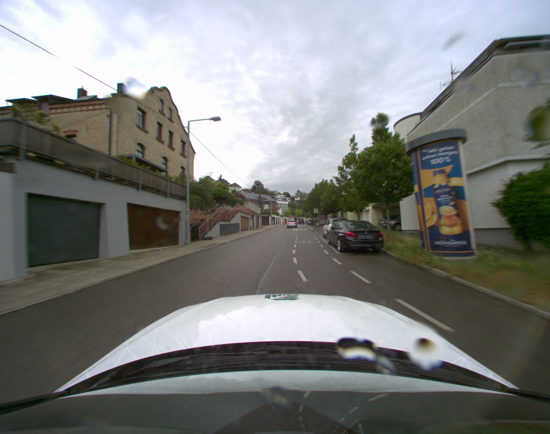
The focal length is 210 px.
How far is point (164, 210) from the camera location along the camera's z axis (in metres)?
12.5

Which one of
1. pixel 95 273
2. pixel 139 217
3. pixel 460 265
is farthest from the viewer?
pixel 139 217

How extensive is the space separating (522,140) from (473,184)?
7587 millimetres

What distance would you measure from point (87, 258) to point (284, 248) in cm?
808

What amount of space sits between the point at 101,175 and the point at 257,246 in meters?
7.65

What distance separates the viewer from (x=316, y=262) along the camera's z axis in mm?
7079

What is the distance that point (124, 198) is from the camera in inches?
376

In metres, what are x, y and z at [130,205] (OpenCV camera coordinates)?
(-7.29, -0.52, 10.11)

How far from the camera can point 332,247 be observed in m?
10.6

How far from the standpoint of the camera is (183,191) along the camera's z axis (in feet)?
46.4

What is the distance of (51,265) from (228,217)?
52.1 feet

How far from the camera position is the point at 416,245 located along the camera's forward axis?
7904 millimetres

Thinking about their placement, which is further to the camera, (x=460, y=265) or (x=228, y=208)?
(x=228, y=208)

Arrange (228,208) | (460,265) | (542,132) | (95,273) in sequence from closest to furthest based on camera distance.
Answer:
(542,132), (460,265), (95,273), (228,208)

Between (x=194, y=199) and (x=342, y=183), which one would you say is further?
(x=194, y=199)

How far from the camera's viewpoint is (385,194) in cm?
1065

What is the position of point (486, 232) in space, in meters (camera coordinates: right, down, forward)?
(9.21, 0.72, 9.16)

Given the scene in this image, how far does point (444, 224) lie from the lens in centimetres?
623

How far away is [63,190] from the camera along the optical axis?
7109mm

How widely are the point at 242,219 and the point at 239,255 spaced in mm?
19952

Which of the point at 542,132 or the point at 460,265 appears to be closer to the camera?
the point at 542,132

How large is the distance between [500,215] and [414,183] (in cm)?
435

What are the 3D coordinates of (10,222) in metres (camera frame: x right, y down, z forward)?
(-7.43, 0.17, 5.69)
